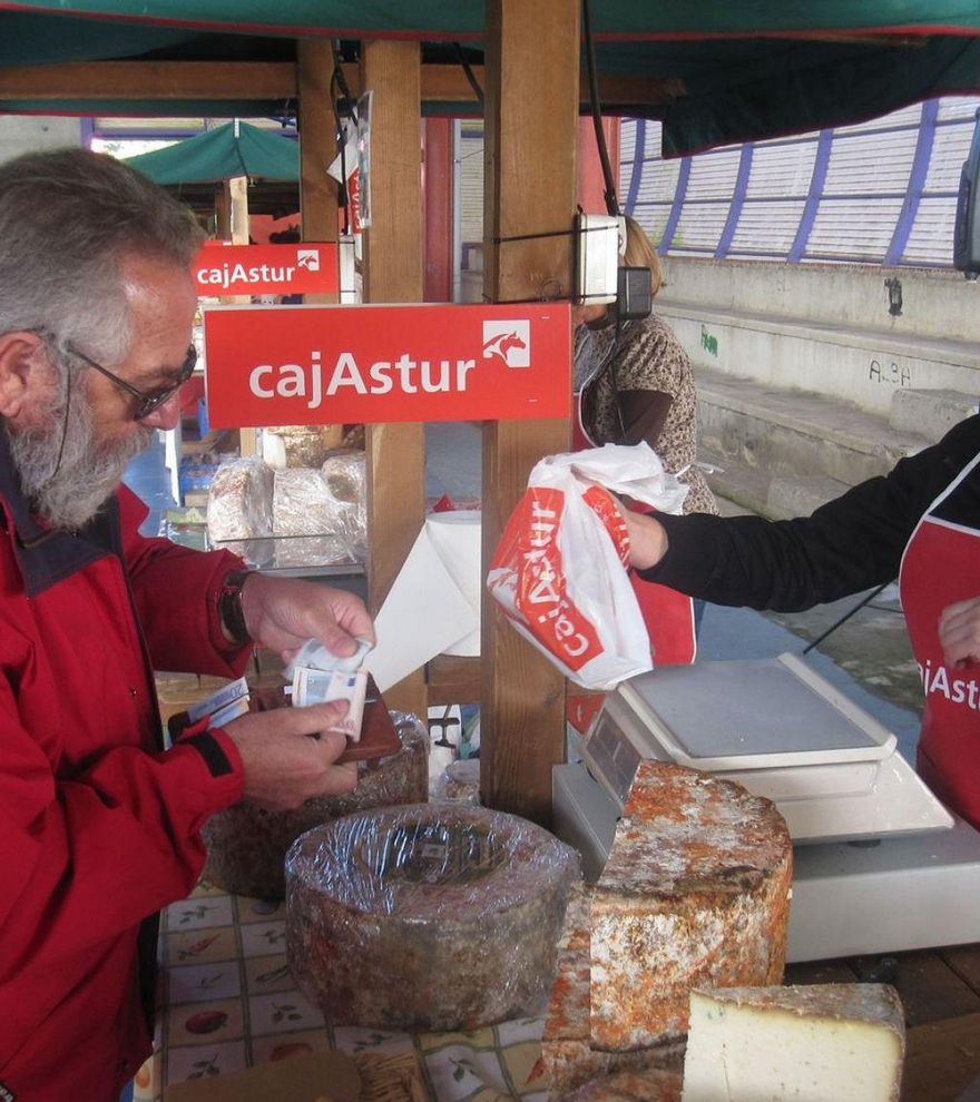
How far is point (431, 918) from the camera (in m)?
1.309
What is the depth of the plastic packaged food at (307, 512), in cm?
397.1
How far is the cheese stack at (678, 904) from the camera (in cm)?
95.4
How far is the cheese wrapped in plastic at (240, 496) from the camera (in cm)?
403.1
